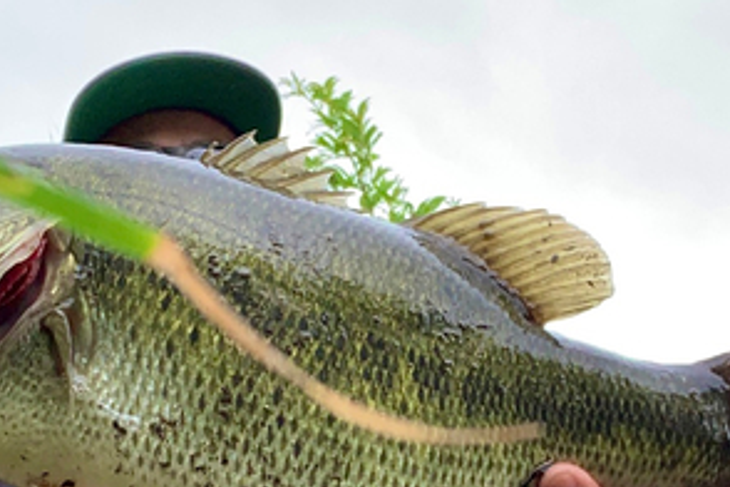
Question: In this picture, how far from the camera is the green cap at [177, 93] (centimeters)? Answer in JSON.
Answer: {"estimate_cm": 126.0}

